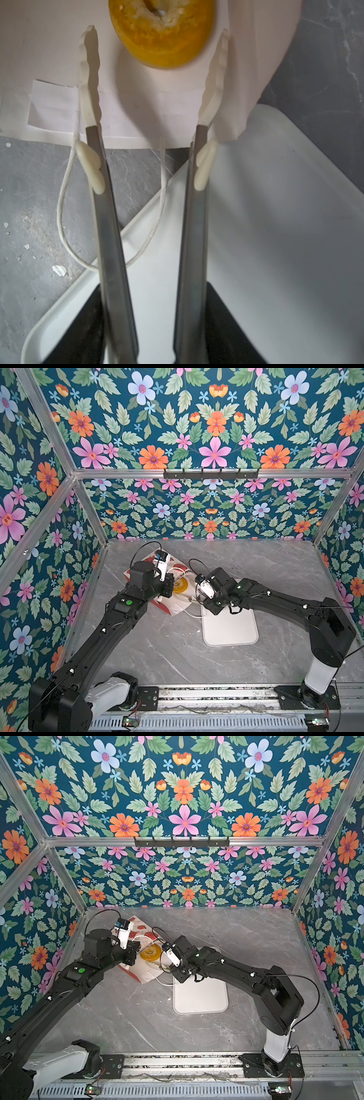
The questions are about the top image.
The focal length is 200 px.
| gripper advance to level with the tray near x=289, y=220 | 8.6 cm. |
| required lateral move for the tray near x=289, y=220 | Right. |
